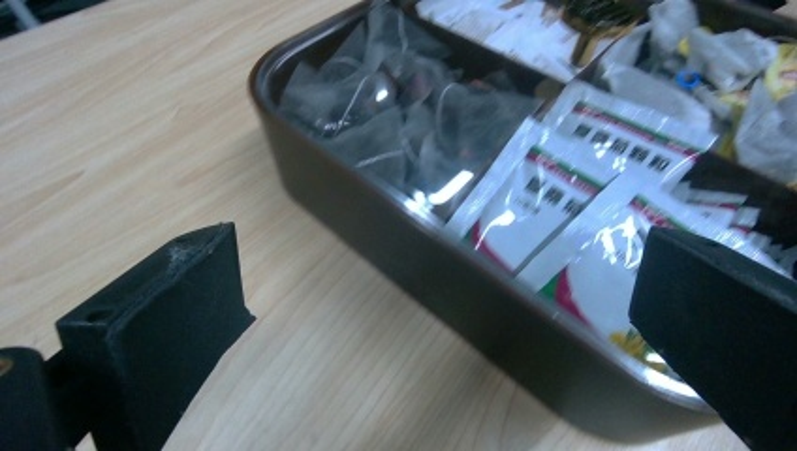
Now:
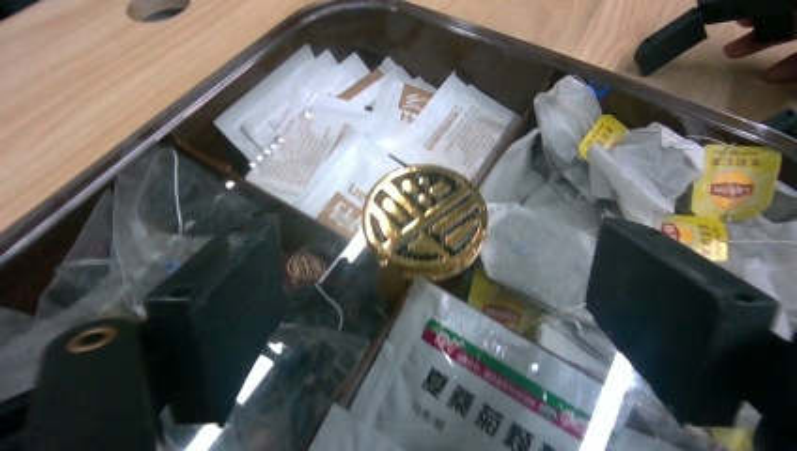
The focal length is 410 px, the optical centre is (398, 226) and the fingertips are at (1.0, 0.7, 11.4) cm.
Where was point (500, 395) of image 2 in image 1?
[627, 134]
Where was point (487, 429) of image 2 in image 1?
[619, 149]
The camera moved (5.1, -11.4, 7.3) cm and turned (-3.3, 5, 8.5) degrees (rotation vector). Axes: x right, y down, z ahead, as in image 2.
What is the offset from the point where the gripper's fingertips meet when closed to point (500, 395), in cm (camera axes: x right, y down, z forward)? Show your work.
In image 1: (627, 134)
Lens distortion: small
Corrected for the turn = (627, 134) rotated by (3.3, -5, -8.5) degrees = (568, 84)
Shift in y = 84 - 395 = -311 px
Pixels from centre = 84 - 226 = -142 px
Depth = (focal length × move down - pixels from centre × move ahead) / shift = (410 × (-11.4) - (-142) × 7.3) / (-311) = (-4674 - (-1036.6)) / (-311) = -3637.4 / (-311) = 11.7 cm
Right of the camera = (x - centre x) × depth / focal length = (500 - 398) × 11.7 / 410 = 2.9 cm
Down from the camera = (y - centre y) × depth / focal length = (395 - 226) × 11.7 / 410 = 4.8 cm
From the fingertips = (right, down, depth) - fingertips = (2.9, 4.8, 11.7) - (1.0, 0.7, 11.4) = (1.9, 4.1, 0.3) cm
Between the fingers? no
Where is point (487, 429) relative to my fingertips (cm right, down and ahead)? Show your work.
In image 1: (619, 149)
Lens distortion: small
Corrected for the turn = (619, 149) rotated by (3.3, -5, -8.5) degrees = (563, 99)
Shift in y = 99 - 429 = -330 px
Pixels from centre = 99 - 226 = -127 px
Depth = (focal length × move down - pixels from centre × move ahead) / shift = (410 × (-11.4) - (-127) × 7.3) / (-330) = (-4674 - (-927.1)) / (-330) = -3746.9 / (-330) = 11.4 cm
Right of the camera = (x - centre x) × depth / focal length = (487 - 398) × 11.4 / 410 = 2.5 cm
Down from the camera = (y - centre y) × depth / focal length = (429 - 226) × 11.4 / 410 = 5.6 cm
From the fingertips = (right, down, depth) - fingertips = (2.5, 5.6, 11.4) - (1.0, 0.7, 11.4) = (1.5, 4.9, 0.0) cm
Between the fingers? no
